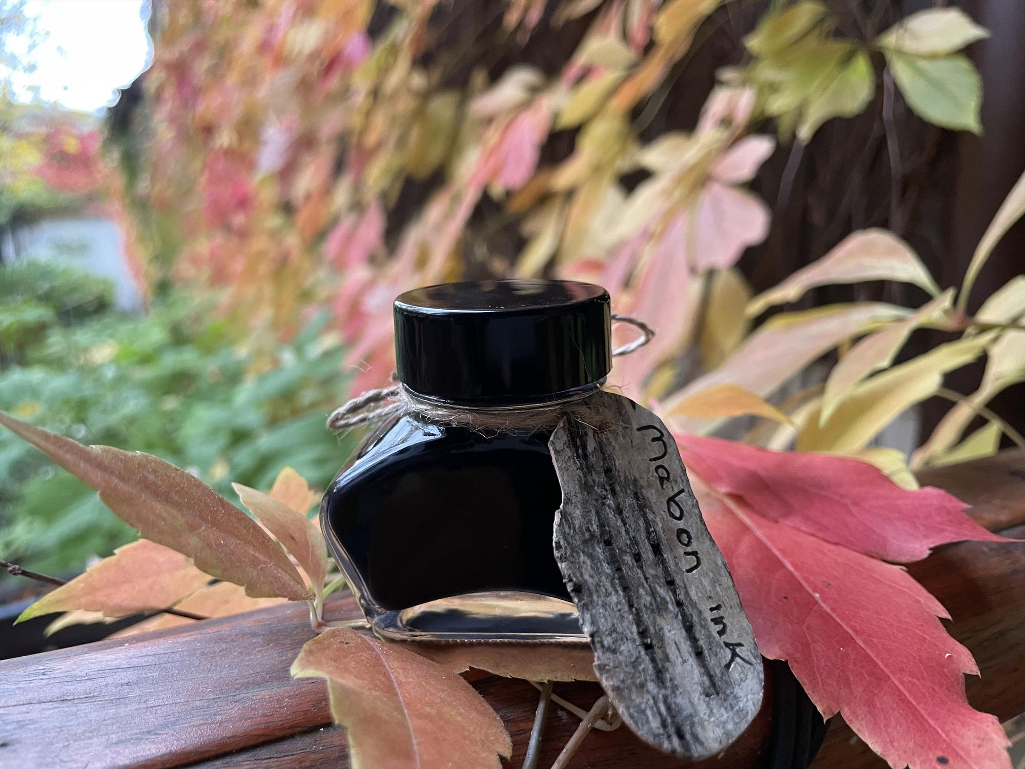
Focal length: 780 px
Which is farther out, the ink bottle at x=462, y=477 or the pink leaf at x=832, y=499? The pink leaf.
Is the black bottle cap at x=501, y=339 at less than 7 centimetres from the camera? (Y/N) N.
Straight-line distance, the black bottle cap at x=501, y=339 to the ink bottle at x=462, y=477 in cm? 2.3 centimetres.
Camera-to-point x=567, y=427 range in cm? 12.1 centimetres.
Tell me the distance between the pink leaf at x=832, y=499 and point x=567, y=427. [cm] 5.9 centimetres.
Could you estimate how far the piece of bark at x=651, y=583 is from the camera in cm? 11.2 centimetres.
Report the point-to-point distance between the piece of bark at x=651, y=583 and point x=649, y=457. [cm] 2.1 centimetres.
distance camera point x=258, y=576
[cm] 11.5 centimetres.
